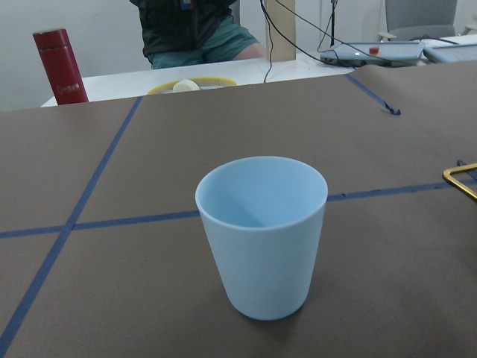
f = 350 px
1. need width of the cup
[cm] A rough figure will do. Don't use digits.
Seven centimetres.
2. How big is the cup along its longest side? [cm] A rough figure will do. Don't use digits.
Ten centimetres.
3. How far off is the cup from whoever took this picture? [cm] A rough figure will do. Don't use digits.
Twenty-four centimetres.
